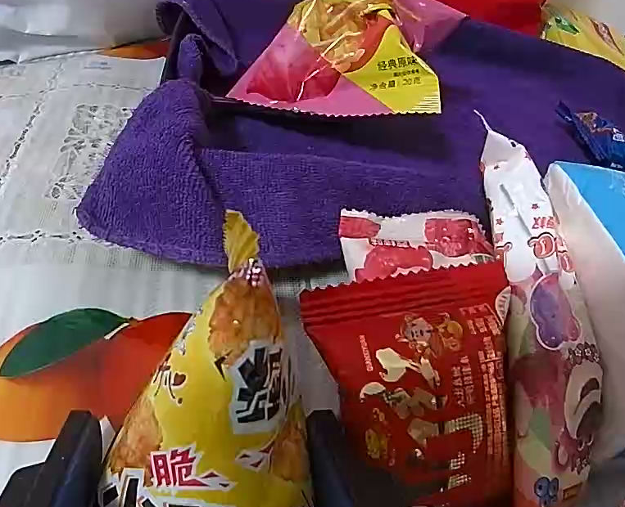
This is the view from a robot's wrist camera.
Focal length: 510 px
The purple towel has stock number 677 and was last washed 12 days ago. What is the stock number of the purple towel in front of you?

Stock number 677

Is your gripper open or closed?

Open, around a packet

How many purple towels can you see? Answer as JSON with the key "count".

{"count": 1}

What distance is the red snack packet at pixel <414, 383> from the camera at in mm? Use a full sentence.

As far as I can tell, the red snack packet at pixel <414, 383> is 109 millimetres from the camera.

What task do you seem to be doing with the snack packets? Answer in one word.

Grasping

